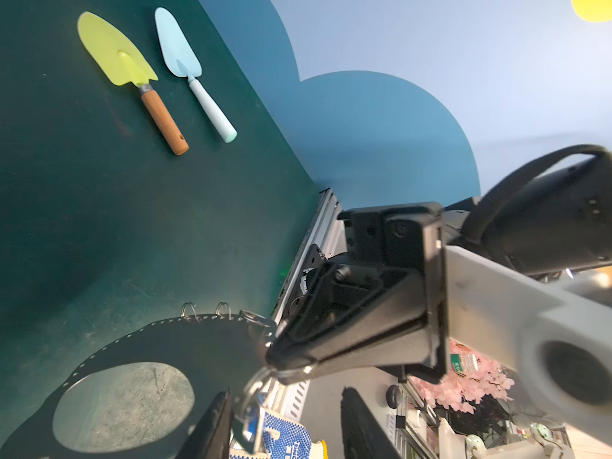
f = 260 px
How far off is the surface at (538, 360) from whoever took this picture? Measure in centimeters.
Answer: 10.3 cm
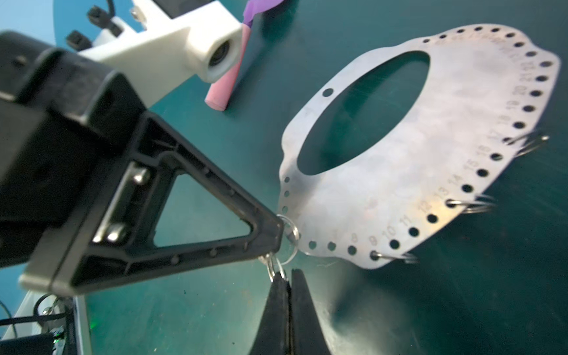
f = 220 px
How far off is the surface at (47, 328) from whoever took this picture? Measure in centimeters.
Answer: 33.3 cm
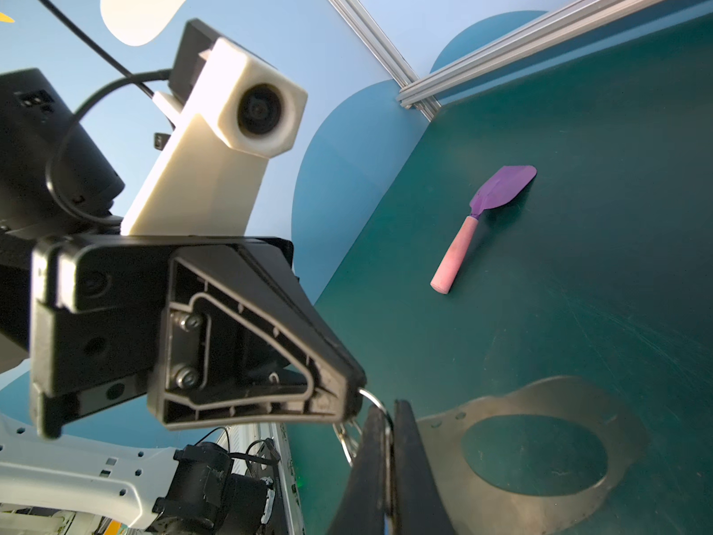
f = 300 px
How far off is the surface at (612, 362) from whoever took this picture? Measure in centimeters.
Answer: 21.8 cm
